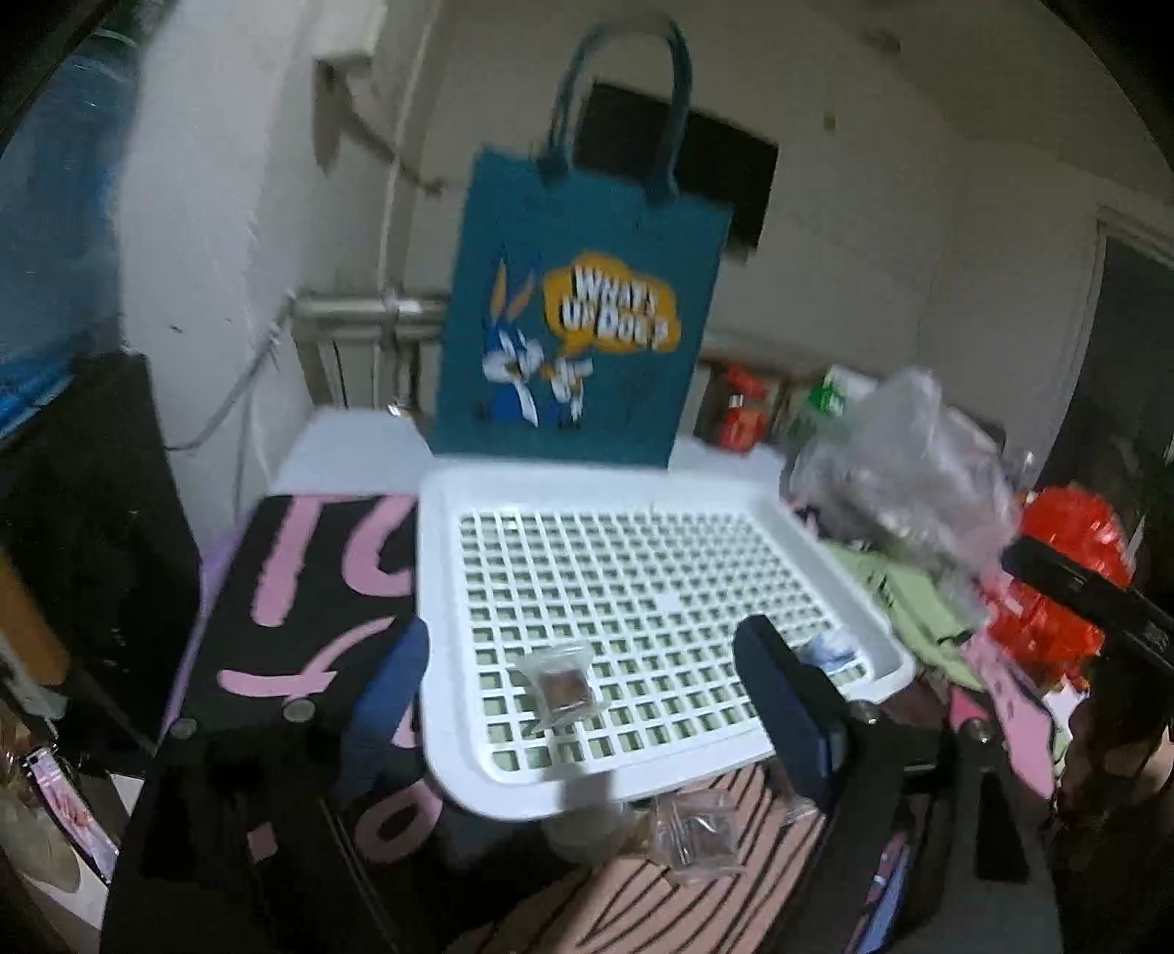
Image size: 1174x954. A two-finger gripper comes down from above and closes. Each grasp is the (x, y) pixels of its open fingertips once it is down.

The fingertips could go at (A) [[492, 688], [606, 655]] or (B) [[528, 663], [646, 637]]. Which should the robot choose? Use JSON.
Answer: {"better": "A", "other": "finger_hits_object"}

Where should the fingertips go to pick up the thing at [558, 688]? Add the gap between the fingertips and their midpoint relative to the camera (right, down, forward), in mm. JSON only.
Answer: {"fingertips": [[514, 701], [606, 676]], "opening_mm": 53, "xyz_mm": [-10, 99, 216]}

